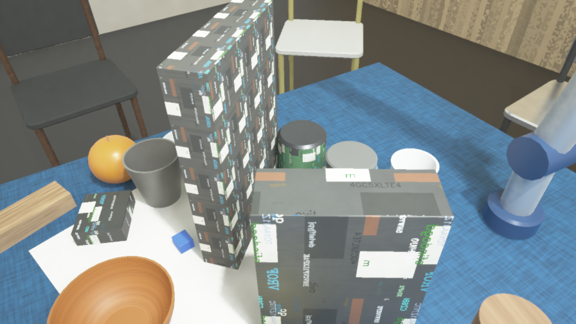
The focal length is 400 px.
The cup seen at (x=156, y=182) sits 591 mm from the camera.
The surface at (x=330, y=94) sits 901 mm from the camera.
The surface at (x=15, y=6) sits 1622 mm from the camera.
